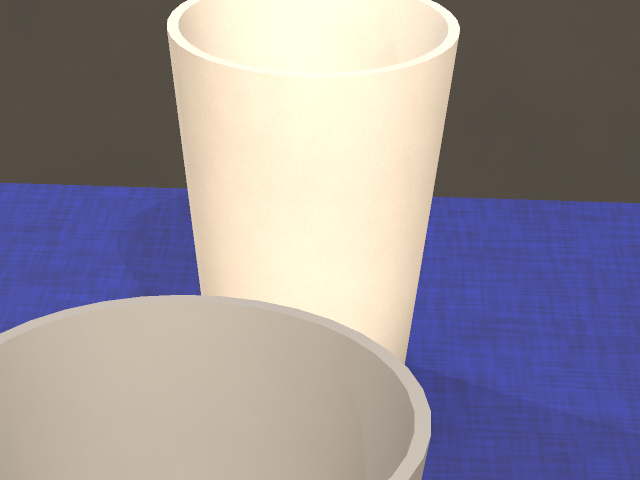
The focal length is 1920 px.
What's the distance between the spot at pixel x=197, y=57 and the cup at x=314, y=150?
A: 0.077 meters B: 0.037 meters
B
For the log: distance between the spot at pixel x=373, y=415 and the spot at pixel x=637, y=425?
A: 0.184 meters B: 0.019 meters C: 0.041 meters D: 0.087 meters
A
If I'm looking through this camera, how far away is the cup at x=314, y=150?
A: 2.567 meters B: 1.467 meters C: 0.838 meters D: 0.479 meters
D
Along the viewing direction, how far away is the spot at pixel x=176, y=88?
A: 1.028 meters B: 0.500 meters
B
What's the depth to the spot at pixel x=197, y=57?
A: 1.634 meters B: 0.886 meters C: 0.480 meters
C
